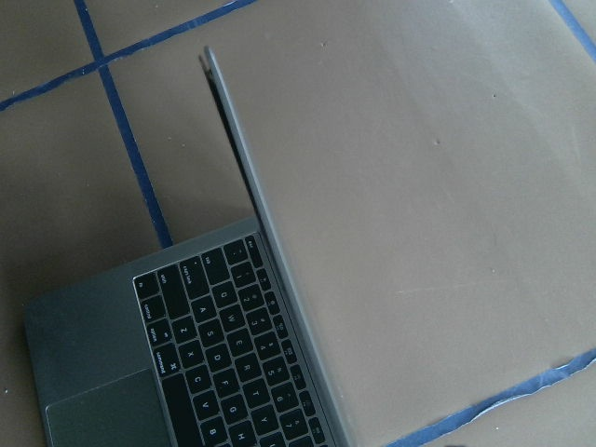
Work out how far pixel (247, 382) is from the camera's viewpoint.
31.7 cm
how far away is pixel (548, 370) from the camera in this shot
31.0 cm
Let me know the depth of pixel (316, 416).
31.0 cm
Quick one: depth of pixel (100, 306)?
34.3 cm
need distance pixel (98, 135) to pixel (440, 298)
32.3 cm
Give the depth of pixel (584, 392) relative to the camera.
30.4 cm
